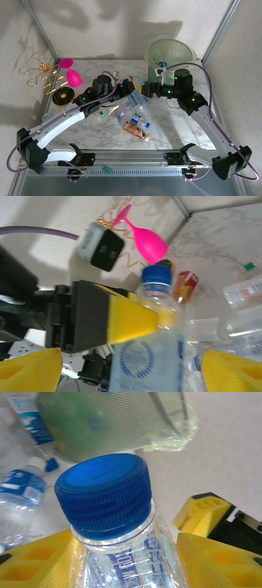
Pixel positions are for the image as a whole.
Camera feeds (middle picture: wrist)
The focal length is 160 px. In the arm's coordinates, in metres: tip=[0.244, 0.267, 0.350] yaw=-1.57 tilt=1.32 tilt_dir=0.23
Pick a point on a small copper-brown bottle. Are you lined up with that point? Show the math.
Small copper-brown bottle: pixel (184, 283)
Going straight down, the gripper lands at: (170, 376)
Gap right in the picture: about -0.036 m (measured in the arm's xy plane; from this camera angle, the point appears right of the landing spot)
Gap up in the picture: about 0.340 m
Picture right, in the arm's axes = (cos(yaw), sin(yaw)) = (cos(-1.57), sin(-1.57)) = (0.001, -1.000)
Picture up, in the arm's axes = (-sin(yaw), cos(yaw)) = (1.000, 0.001)
Move = gap right * picture right + gap up * picture up = -0.036 * (0.001, -1.000) + 0.340 * (1.000, 0.001) = (0.340, 0.036) m
Target = tip + move = (0.244, 0.267) + (0.340, 0.036) = (0.584, 0.303) m
Length of the move = sqrt(0.340^2 + 0.036^2) = 0.342 m
Lined up (within 0.02 m)? 0.342 >= 0.02, so no
